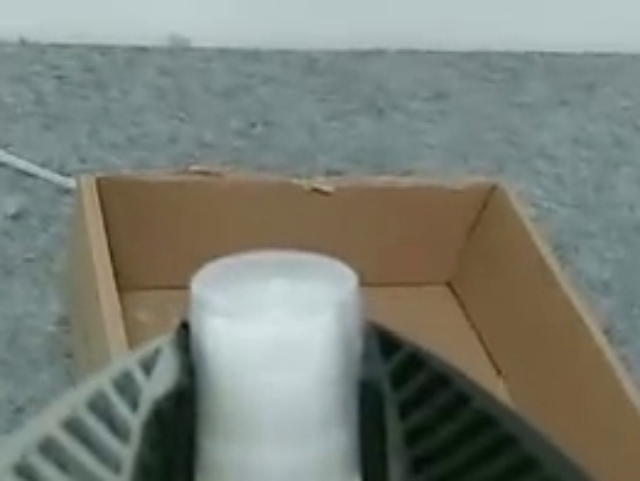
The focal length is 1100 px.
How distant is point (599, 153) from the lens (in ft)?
2.157

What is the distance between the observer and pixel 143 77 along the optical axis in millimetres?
639

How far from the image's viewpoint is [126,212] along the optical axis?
0.475 meters

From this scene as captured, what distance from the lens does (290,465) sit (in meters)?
0.126

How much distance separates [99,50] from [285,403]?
544 millimetres

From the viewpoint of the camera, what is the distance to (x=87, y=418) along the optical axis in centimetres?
11.1

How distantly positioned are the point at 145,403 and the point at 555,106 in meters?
0.601

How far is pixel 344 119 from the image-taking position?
25.23 inches

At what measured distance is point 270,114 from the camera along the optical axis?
630 millimetres

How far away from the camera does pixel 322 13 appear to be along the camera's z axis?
686 mm

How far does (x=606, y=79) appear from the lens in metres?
0.715

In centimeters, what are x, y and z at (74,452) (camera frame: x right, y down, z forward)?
(-2.3, 2.0, 10.4)

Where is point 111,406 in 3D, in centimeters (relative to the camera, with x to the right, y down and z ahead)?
(-2.1, 1.7, 11.3)

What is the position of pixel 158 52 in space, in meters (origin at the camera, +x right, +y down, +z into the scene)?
(-0.095, -0.111, 0.650)
